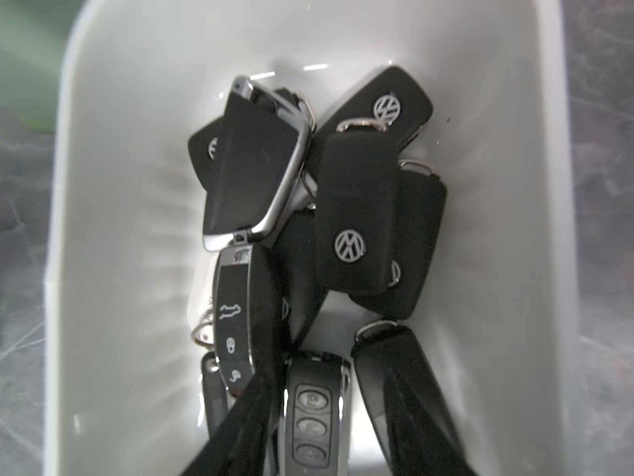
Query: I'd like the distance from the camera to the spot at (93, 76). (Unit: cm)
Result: 10 centimeters
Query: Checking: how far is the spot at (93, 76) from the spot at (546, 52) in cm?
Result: 15 centimeters
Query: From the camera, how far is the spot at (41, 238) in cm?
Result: 18 centimeters
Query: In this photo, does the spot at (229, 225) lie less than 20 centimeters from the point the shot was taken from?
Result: Yep
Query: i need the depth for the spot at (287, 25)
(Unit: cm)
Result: 13 centimeters
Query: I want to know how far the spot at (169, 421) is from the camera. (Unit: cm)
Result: 14 centimeters
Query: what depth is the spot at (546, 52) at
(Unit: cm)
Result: 7 centimeters
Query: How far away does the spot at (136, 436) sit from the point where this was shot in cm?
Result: 12 centimeters
